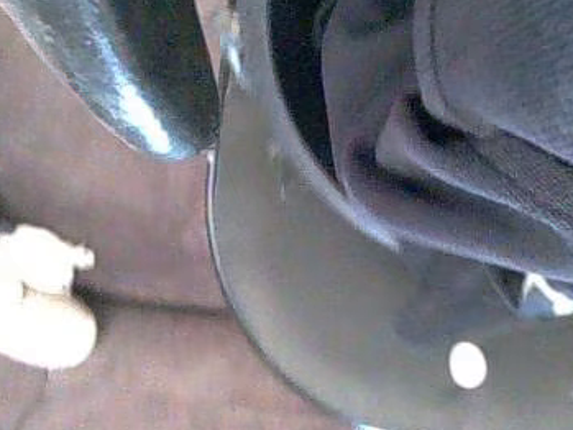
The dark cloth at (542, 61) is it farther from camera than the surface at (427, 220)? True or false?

false

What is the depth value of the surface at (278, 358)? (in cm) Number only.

36.6

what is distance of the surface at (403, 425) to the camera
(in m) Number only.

0.354

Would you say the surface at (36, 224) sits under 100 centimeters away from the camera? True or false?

true

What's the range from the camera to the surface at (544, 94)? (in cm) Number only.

7.7

